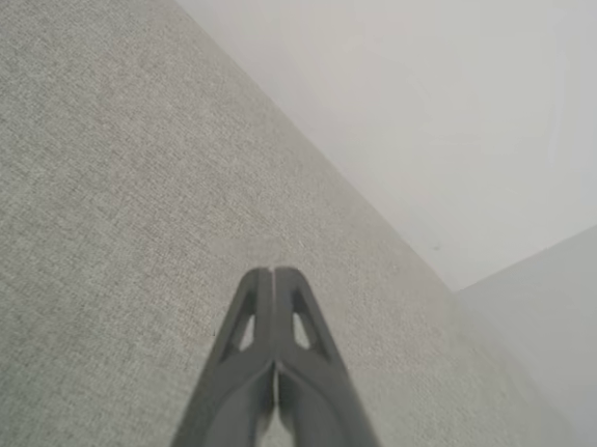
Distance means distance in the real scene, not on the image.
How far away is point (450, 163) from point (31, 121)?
59.4 centimetres

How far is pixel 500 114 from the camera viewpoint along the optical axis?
64.9 centimetres

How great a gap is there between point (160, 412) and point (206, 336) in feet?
0.13

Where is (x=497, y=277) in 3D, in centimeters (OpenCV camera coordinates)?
(32.0, 8.5, 83.0)

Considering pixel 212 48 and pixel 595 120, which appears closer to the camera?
pixel 212 48

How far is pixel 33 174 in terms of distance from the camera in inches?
7.55

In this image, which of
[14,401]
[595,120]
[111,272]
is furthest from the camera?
[595,120]

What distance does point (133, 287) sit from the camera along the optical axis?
0.20 metres

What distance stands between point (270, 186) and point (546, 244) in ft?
1.98

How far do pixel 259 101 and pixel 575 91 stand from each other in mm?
438

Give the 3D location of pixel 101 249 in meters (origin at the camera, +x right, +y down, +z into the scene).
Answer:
(-0.078, 0.010, 0.199)

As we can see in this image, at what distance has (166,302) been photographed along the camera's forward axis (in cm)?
21.1

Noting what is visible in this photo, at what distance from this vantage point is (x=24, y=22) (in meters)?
0.23

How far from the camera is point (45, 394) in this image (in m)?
0.16

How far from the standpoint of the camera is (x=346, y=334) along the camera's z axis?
301mm

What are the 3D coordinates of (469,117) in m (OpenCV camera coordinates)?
(0.221, -0.138, 0.654)

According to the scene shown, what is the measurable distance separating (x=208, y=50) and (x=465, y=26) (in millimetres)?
346

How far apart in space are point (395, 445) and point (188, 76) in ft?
0.83

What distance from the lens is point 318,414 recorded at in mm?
70

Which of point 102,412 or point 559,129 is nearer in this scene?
point 102,412

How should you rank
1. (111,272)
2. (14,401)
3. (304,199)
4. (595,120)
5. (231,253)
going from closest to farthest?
(14,401)
(111,272)
(231,253)
(304,199)
(595,120)

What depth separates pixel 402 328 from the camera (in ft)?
1.19

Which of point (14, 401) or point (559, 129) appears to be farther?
point (559, 129)
